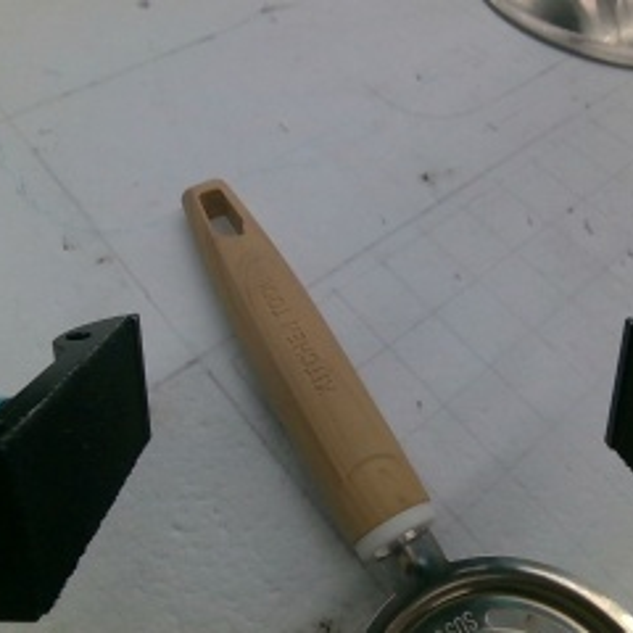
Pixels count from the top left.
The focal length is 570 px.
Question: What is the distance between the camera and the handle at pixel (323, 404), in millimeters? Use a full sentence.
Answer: The handle at pixel (323, 404) appears at a camera distance of 139 mm.

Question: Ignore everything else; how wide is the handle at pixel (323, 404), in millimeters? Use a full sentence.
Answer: The handle at pixel (323, 404) has a width of 22 mm.

